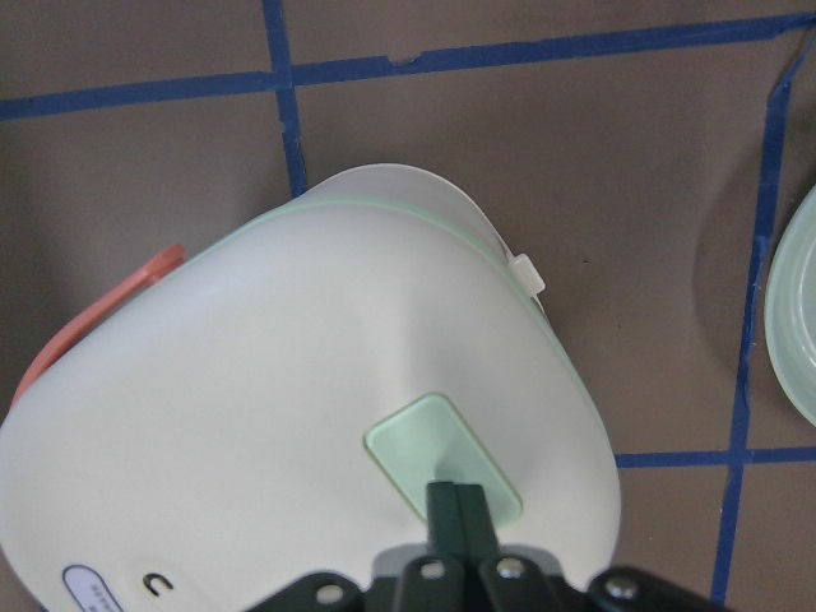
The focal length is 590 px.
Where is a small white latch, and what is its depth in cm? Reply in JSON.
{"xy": [531, 277], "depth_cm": 24.5}
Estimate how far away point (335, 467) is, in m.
0.16
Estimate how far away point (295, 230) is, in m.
0.15
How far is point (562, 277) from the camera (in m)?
0.33
